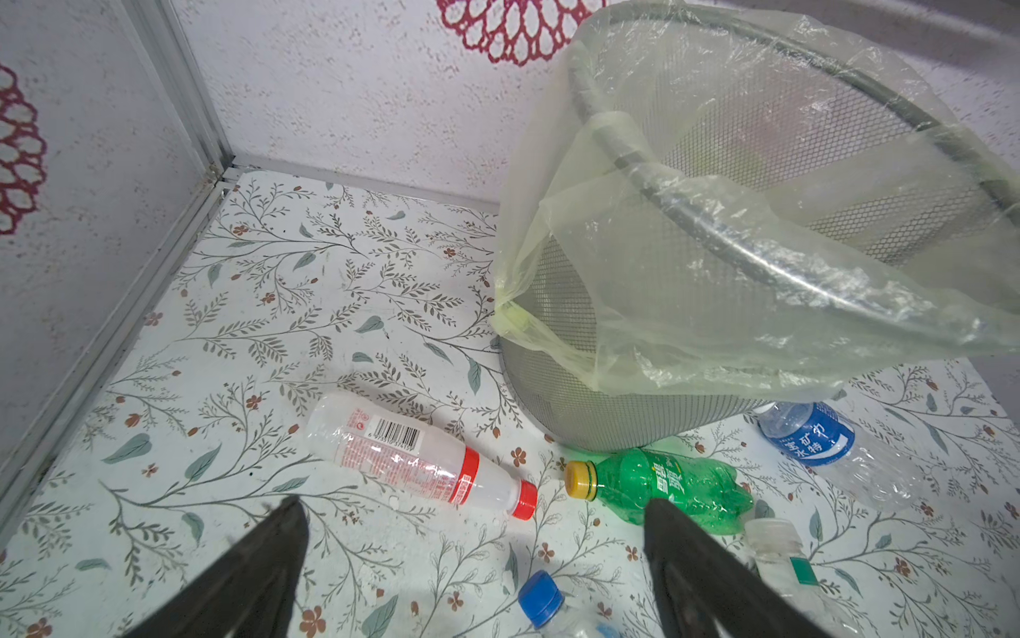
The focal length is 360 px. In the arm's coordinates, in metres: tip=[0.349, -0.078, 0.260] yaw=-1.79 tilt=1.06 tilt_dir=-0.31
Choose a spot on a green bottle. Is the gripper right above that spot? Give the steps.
Green bottle: pixel (639, 475)
Going straight down, the gripper lands at: (435, 552)
Error right in the image ≈ 0.171 m
Error up in the image ≈ 0.054 m
Image right, in the arm's axes = (cos(yaw), sin(yaw)) = (cos(-1.79), sin(-1.79)) = (-0.217, -0.976)
Image up, in the arm's axes = (-sin(yaw), cos(yaw)) = (0.976, -0.217)
Move = error right × image right + error up × image up = 0.171 × (-0.217, -0.976) + 0.054 × (0.976, -0.217) = (0.016, -0.179) m
Goal = tip + move = (0.349, -0.078) + (0.016, -0.179) = (0.365, -0.257) m
Distance to move = √(0.016² + (-0.179)²) = 0.180 m
Lined up (within 0.02 m)? 0.180 ≥ 0.02, so no
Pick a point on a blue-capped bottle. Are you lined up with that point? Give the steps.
Blue-capped bottle: pixel (809, 430)
Going straight down, the gripper lands at: (435, 552)
Error right in the image ≈ 0.374 m
Error up in the image ≈ 0.099 m
Image right, in the arm's axes = (cos(yaw), sin(yaw)) = (cos(-1.79), sin(-1.79)) = (-0.217, -0.976)
Image up, in the arm's axes = (-sin(yaw), cos(yaw)) = (0.976, -0.217)
Move = error right × image right + error up × image up = 0.374 × (-0.217, -0.976) + 0.099 × (0.976, -0.217) = (0.015, -0.387) m
Goal = tip + move = (0.349, -0.078) + (0.015, -0.387) = (0.364, -0.465) m
Distance to move = √(0.015² + (-0.387)²) = 0.387 m
Lined up (within 0.02 m)? 0.387 ≥ 0.02, so no
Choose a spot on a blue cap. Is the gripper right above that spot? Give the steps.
Blue cap: pixel (540, 596)
Going straight down, the gripper lands at: (435, 552)
Error right in the image ≈ 0.077 m
Error up in the image ≈ -0.027 m
Image right, in the arm's axes = (cos(yaw), sin(yaw)) = (cos(-1.79), sin(-1.79)) = (-0.217, -0.976)
Image up, in the arm's axes = (-sin(yaw), cos(yaw)) = (0.976, -0.217)
Move = error right × image right + error up × image up = 0.077 × (-0.217, -0.976) + (-0.027) × (0.976, -0.217) = (-0.043, -0.069) m
Goal = tip + move = (0.349, -0.078) + (-0.043, -0.069) = (0.306, -0.147) m
Distance to move = √((-0.043)² + (-0.069)²) = 0.081 m
Lined up (within 0.02 m)? 0.081 ≥ 0.02, so no
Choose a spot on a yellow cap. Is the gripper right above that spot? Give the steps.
Yellow cap: pixel (579, 475)
Going straight down, the gripper lands at: (435, 552)
Error right in the image ≈ 0.119 m
Error up in the image ≈ 0.053 m
Image right, in the arm's axes = (cos(yaw), sin(yaw)) = (cos(-1.79), sin(-1.79)) = (-0.217, -0.976)
Image up, in the arm's axes = (-sin(yaw), cos(yaw)) = (0.976, -0.217)
Move = error right × image right + error up × image up = 0.119 × (-0.217, -0.976) + 0.053 × (0.976, -0.217) = (0.026, -0.128) m
Goal = tip + move = (0.349, -0.078) + (0.026, -0.128) = (0.375, -0.206) m
Distance to move = √(0.026² + (-0.128)²) = 0.131 m
Lined up (within 0.02 m)? 0.131 ≥ 0.02, so no
